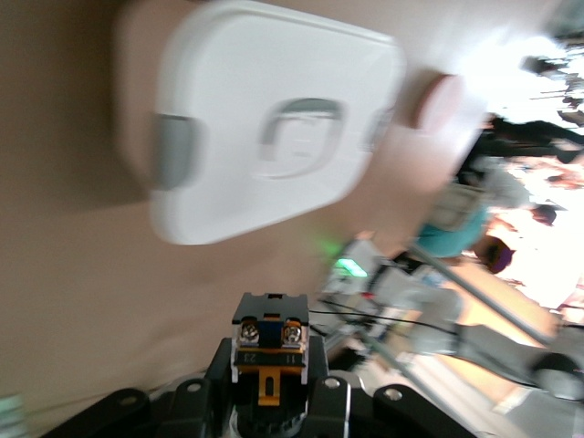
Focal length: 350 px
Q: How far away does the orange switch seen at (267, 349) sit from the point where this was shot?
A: It's roughly 0.130 meters from the lens.
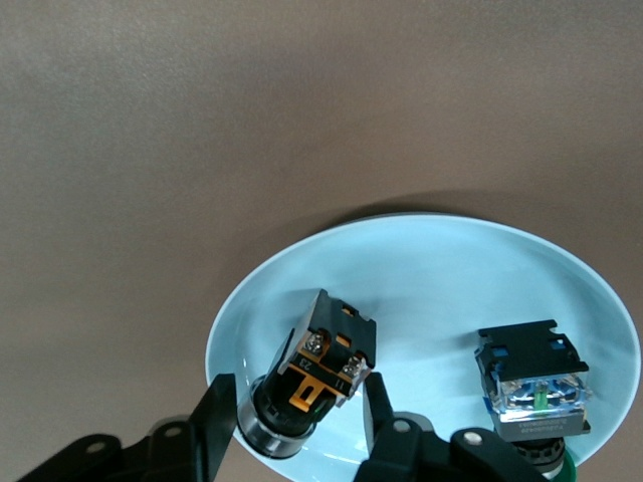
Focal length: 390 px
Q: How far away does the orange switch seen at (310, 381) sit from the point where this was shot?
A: It's roughly 0.146 meters from the lens.
